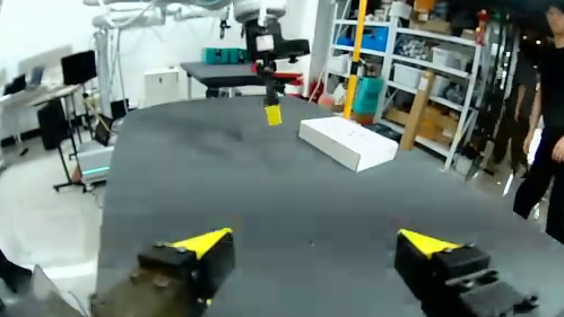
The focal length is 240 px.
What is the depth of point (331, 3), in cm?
333.2
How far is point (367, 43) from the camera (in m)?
3.033
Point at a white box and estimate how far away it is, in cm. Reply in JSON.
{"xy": [357, 147], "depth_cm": 48.9}
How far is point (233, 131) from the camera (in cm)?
59.8
